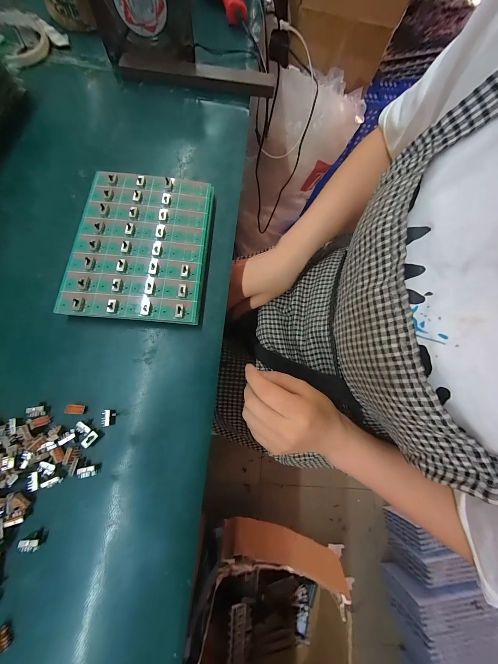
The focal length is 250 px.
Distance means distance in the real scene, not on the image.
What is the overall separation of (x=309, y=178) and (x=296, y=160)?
94mm

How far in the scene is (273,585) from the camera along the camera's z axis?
0.748 m

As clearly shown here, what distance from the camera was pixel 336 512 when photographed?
2.757ft

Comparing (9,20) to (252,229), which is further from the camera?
(252,229)

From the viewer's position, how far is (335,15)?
1.884 feet

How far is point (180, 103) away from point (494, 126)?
0.369m

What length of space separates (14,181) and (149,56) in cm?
25.1

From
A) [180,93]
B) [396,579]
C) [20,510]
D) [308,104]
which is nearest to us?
[20,510]

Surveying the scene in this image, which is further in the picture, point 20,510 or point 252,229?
point 252,229

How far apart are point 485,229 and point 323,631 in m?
1.027

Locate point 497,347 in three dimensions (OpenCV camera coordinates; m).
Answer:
(0.137, 0.008, 0.132)

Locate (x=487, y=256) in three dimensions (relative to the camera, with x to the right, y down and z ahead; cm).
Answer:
(14.0, -4.5, 13.9)

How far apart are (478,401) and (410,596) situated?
0.909 metres

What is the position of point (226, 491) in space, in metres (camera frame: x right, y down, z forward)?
(-0.069, 0.504, 0.812)

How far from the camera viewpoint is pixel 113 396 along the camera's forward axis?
0.226 meters

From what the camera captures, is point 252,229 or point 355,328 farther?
point 252,229

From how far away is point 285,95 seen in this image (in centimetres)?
57.2

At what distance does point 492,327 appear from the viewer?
0.440 feet

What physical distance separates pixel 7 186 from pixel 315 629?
1.173 meters

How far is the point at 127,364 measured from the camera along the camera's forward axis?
9.21 inches

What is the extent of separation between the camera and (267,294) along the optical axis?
12.65 inches

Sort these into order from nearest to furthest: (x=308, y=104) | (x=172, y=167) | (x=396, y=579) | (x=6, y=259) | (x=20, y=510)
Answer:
(x=20, y=510) → (x=6, y=259) → (x=172, y=167) → (x=308, y=104) → (x=396, y=579)

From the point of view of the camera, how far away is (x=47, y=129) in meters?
0.300
